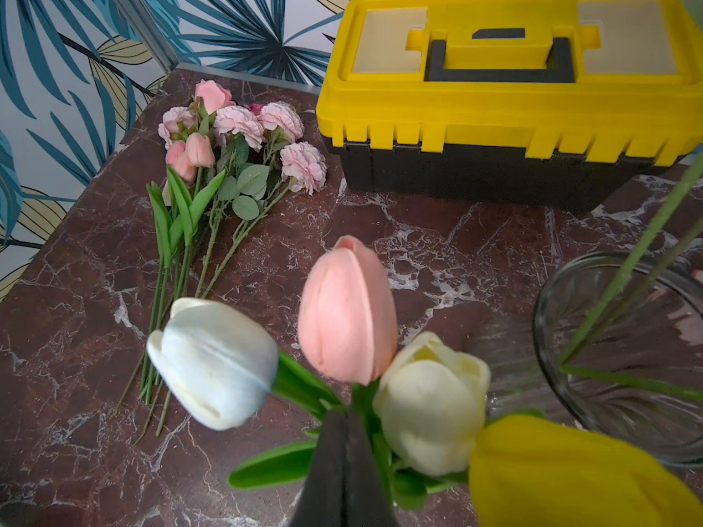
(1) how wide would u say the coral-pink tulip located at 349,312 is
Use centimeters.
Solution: About 3.2 centimeters.
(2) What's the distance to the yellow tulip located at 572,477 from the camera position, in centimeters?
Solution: About 6.5 centimeters.
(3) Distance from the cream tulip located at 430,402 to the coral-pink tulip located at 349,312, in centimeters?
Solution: About 3.3 centimeters.
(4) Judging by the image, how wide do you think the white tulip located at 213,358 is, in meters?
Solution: About 0.039 meters.
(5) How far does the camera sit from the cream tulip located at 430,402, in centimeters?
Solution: About 8.6 centimeters.
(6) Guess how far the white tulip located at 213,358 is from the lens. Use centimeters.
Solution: About 9.7 centimeters.
